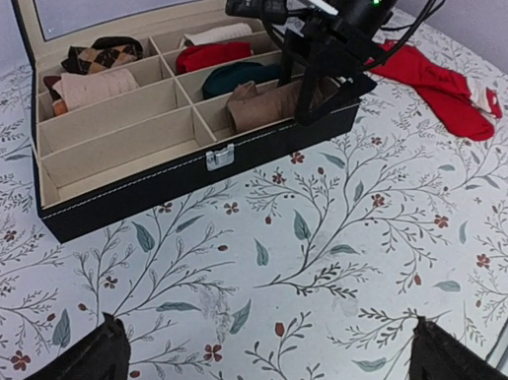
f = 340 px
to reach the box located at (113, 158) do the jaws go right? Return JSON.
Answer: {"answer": false}
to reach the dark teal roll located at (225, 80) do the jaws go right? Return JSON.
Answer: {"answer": false}
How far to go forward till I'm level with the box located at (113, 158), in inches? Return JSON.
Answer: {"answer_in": 9.1}
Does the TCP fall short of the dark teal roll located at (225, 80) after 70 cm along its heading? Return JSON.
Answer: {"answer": false}
